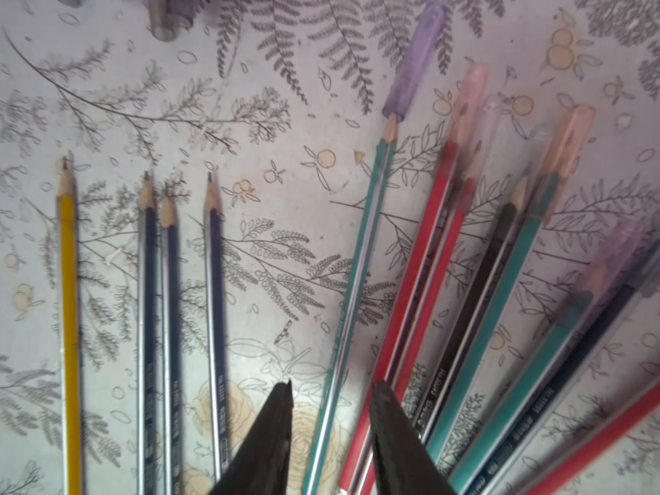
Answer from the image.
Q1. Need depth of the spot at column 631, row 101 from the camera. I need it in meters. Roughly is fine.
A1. Its depth is about 0.12 meters.

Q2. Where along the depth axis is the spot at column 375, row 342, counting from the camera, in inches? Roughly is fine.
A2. I'd say 5 inches.

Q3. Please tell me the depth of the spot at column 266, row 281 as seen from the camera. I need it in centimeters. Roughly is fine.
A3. The depth is 13 centimeters.

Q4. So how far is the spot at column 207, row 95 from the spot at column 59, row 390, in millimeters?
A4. It's about 160 millimeters.

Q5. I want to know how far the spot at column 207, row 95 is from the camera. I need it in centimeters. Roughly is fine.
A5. Estimated at 13 centimeters.

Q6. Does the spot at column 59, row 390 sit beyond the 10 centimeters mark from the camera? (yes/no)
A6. yes

